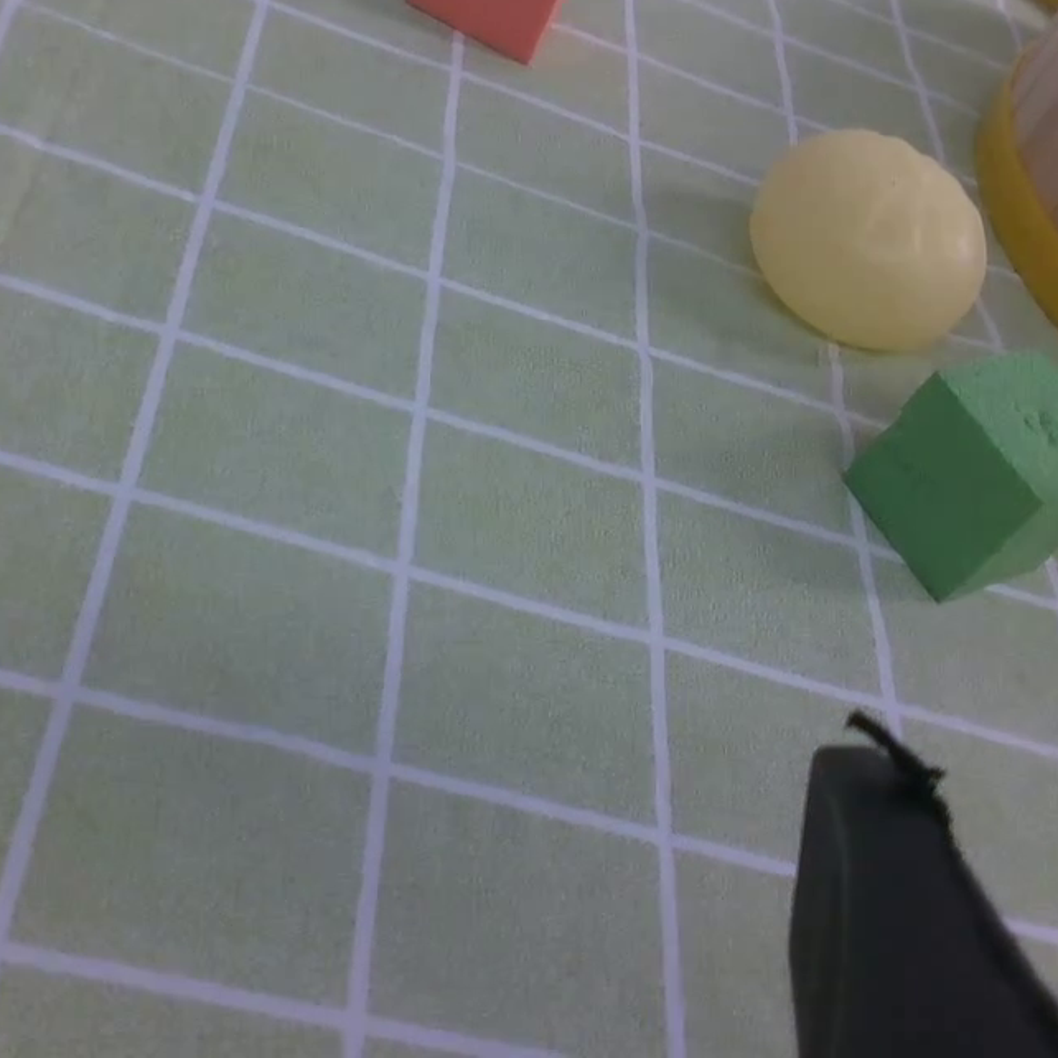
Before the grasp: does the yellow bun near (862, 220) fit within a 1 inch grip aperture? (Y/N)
N
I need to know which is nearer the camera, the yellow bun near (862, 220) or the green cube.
Looking at the yellow bun near (862, 220) and the green cube, what sits nearer the lens is the green cube.
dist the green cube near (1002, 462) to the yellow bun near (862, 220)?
The actual distance between the green cube near (1002, 462) and the yellow bun near (862, 220) is close to 3 inches.
